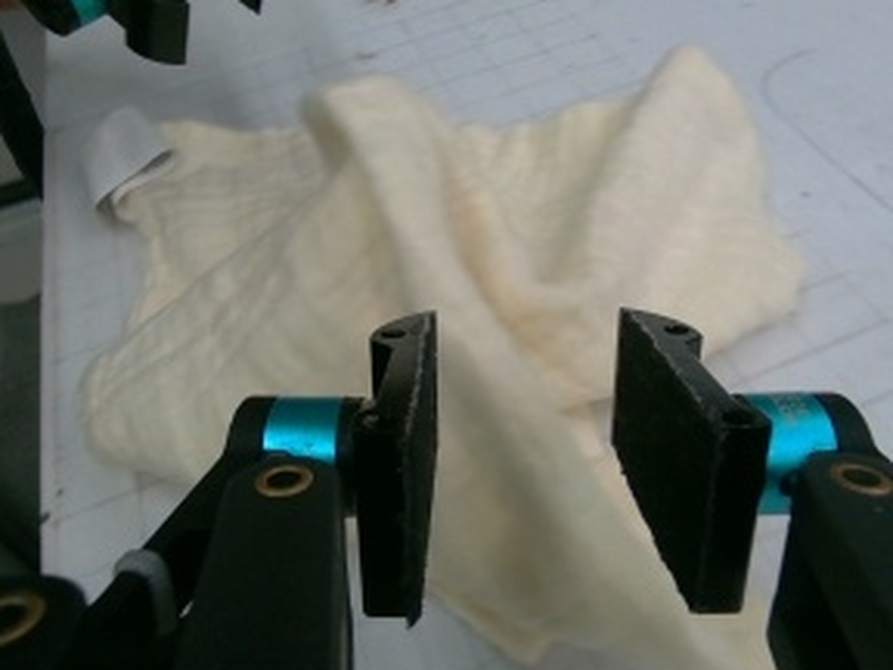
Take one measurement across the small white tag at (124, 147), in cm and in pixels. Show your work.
Physical size ≈ 3.5 cm
Endpoints: (86, 178), (154, 124)
Apparent size = sqrt((154 - 86)^2 + (178 - 124)^2) = 87 px
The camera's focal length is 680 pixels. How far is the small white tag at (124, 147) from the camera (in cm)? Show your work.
Distance = focal length * physical size / apparent size = 680 * 3.5 / 87 = 27.4 cm
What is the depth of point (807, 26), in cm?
28.1
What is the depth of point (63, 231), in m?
0.26
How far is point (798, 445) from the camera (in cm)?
7.4
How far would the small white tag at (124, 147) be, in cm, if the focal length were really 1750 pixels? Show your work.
Distance = focal length * physical size / apparent size = 1750 * 3.5 / 87 = 70.4 cm
